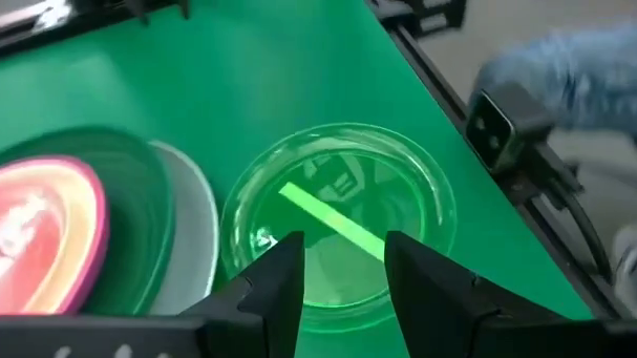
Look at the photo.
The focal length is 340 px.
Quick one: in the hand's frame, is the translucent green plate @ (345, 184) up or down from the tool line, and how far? Down by 2.3 centimeters
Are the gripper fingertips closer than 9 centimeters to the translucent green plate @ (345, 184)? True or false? False
